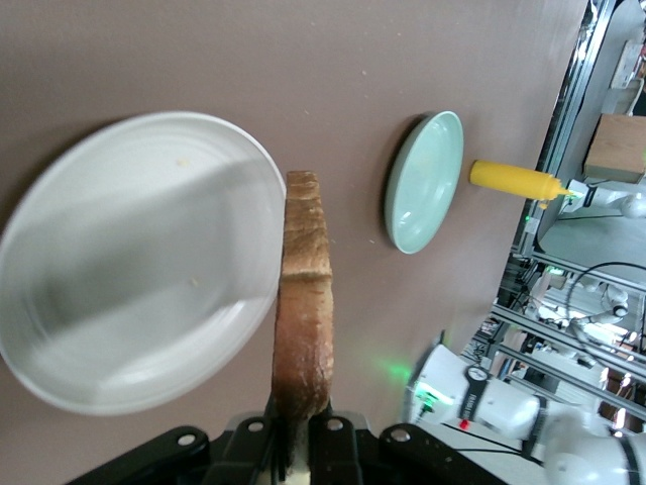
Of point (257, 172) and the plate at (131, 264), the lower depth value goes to the plate at (131, 264).
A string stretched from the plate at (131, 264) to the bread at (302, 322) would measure 0.171 meters.
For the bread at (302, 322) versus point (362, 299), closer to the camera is the bread at (302, 322).
